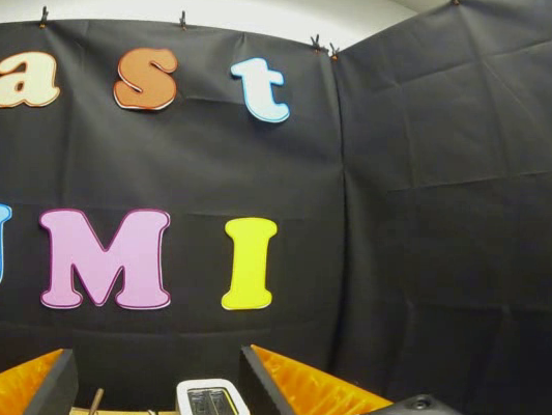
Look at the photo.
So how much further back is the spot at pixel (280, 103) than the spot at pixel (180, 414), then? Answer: 65.6 cm
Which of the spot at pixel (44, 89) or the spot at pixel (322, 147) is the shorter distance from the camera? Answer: The spot at pixel (44, 89)
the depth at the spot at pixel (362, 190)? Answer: 116.9 cm
